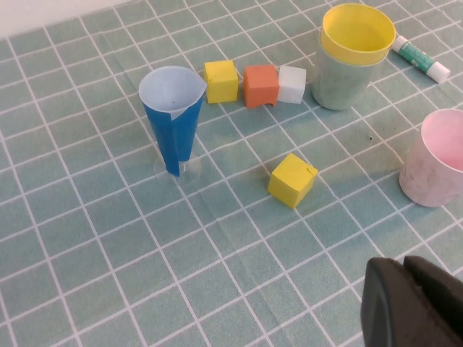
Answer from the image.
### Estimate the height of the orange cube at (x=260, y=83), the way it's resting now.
Roughly 4.3 cm.

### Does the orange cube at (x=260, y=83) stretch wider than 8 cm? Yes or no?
No.

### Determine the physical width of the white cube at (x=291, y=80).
Roughly 3.2 cm.

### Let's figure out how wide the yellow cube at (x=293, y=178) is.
Roughly 4.2 cm.

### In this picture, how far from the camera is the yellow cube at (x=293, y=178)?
Roughly 44.3 cm.

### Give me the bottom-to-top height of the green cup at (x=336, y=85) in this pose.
Roughly 8.2 cm.

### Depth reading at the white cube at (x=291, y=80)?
Roughly 52.4 cm.

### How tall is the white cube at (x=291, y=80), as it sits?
Roughly 3.6 cm.

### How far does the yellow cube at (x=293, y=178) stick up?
Roughly 4.0 cm.

